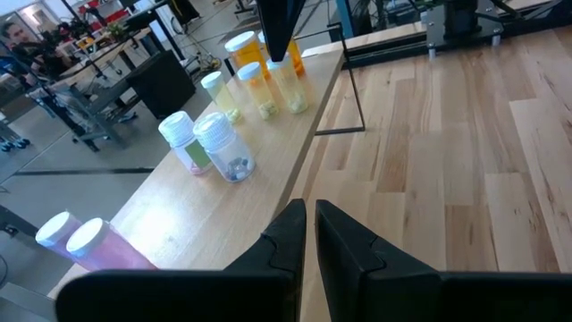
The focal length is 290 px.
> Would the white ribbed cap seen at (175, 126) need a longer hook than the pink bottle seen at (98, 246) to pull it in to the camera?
Yes
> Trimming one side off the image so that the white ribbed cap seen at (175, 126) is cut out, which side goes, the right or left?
Left
